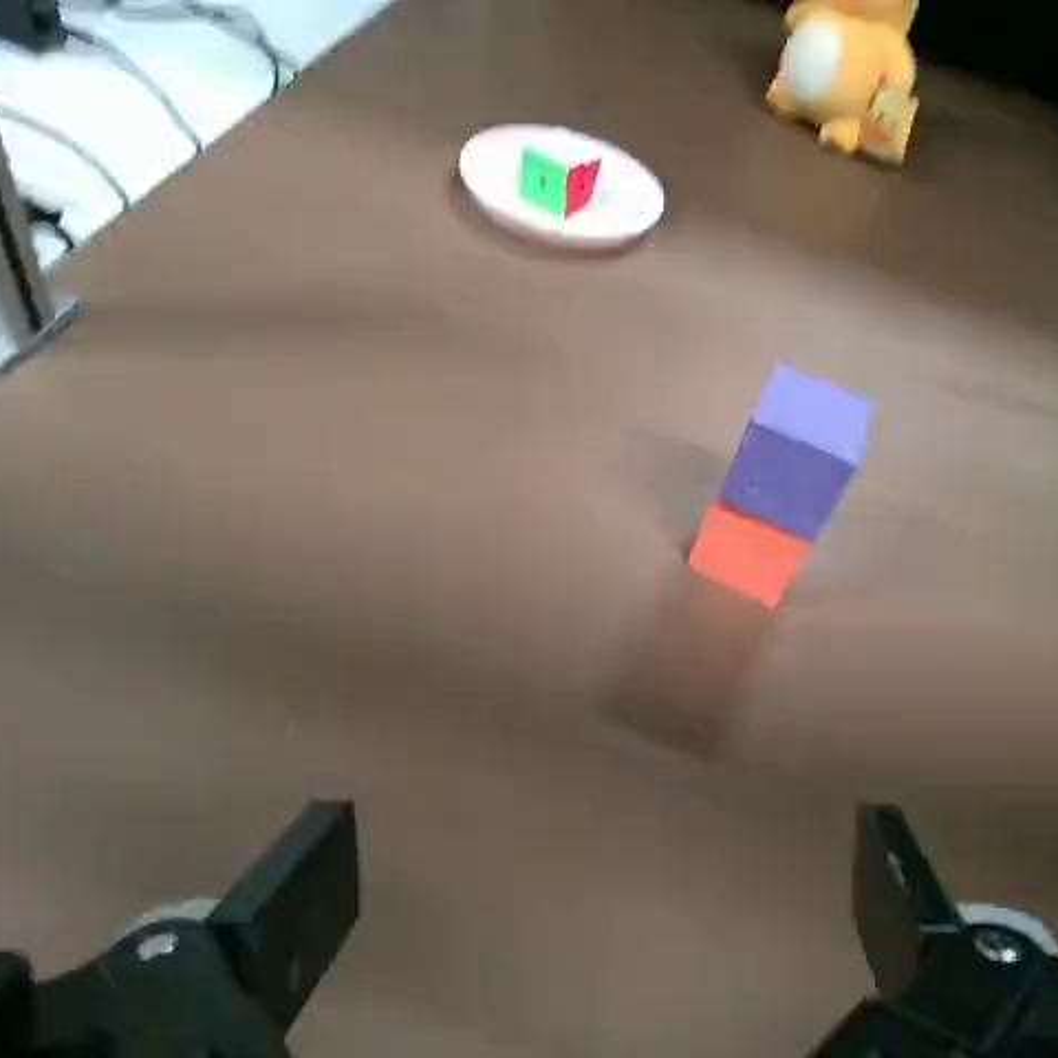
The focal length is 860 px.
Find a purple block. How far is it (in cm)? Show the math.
Pixel: (783, 483)
Endpoints: (735, 460), (833, 504)
Apparent size = sqrt((833 - 735)^2 + (504 - 460)^2) = 107 px
Physical size: about 5.7 cm
Distance = focal length * physical size / apparent size = 860 * 5.7 / 107 = 45.8 cm
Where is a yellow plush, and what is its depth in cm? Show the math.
Pixel: (843, 78)
Endpoints: (774, 81), (913, 81)
Apparent size = 913 - 774 = 139 px
Physical size: about 16.4 cm
Distance = focal length * physical size / apparent size = 860 * 16.4 / 139 = 101.5 cm
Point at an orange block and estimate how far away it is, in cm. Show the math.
Pixel: (739, 552)
Endpoints: (700, 531), (792, 575)
Apparent size = sqrt((792 - 700)^2 + (575 - 531)^2) = 102 px
Physical size: about 5.9 cm
Distance = focal length * physical size / apparent size = 860 * 5.9 / 102 = 49.7 cm
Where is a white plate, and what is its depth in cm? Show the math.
Pixel: (627, 203)
Endpoints: (459, 158), (661, 213)
Apparent size = sqrt((661 - 459)^2 + (213 - 158)^2) = 209 px
Physical size: about 18.2 cm
Distance = focal length * physical size / apparent size = 860 * 18.2 / 209 = 74.9 cm
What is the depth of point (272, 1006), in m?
0.111
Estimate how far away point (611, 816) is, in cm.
40.6
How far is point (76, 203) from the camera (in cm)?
60.7
